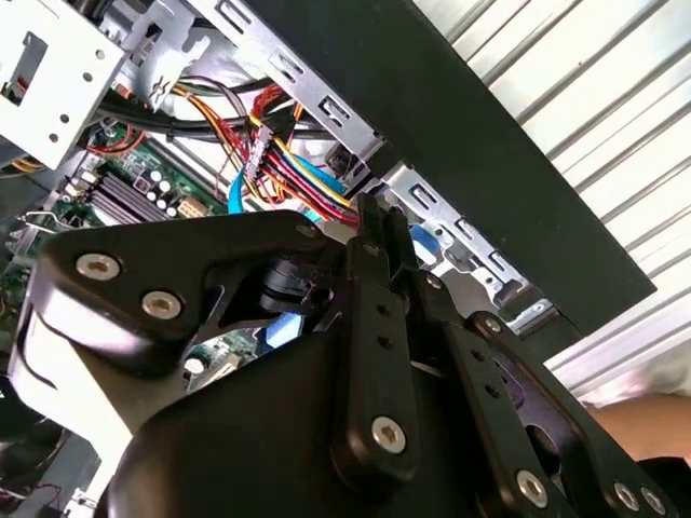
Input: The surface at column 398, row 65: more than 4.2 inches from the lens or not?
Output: Yep
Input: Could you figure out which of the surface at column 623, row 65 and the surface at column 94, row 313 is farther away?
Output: The surface at column 623, row 65 is deeper.
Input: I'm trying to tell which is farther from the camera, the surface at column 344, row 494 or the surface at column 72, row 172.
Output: The surface at column 72, row 172 sits farther back.
